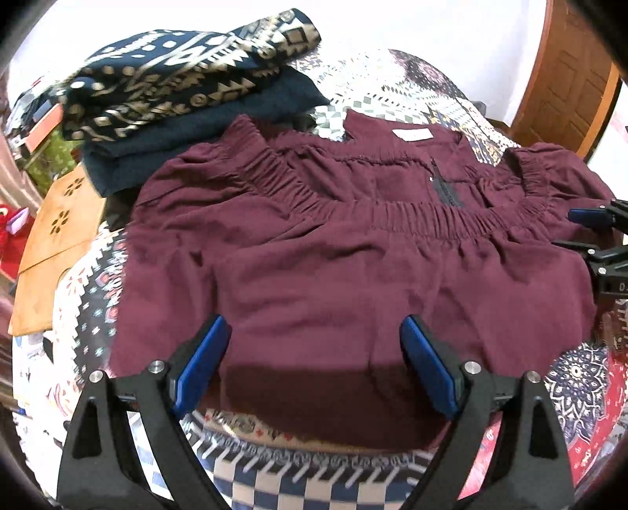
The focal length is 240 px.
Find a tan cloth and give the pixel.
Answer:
(59,243)

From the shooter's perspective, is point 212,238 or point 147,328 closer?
point 147,328

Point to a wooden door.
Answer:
(569, 79)

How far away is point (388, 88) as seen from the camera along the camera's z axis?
1.071ft

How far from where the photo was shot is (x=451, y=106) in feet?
1.438

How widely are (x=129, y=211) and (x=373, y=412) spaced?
0.283 m

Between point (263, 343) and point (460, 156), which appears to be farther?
point (460, 156)

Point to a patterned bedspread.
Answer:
[275, 483]

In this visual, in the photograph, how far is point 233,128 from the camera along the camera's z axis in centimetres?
15.0

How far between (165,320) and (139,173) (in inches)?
5.76

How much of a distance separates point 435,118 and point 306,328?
1.214 ft

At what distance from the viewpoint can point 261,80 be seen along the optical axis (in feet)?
0.493

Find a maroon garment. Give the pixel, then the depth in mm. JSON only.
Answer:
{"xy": [334, 243], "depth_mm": 132}

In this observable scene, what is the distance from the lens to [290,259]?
12.6 cm

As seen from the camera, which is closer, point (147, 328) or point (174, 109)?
point (147, 328)

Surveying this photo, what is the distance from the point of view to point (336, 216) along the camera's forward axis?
14.7cm

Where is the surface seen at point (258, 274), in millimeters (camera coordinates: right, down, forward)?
(-29, 11, 120)

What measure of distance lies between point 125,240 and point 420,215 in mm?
253

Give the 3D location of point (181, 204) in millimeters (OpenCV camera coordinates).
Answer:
(-91, -33, 142)

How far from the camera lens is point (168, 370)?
0.062 metres

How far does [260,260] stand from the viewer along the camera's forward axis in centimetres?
12.1
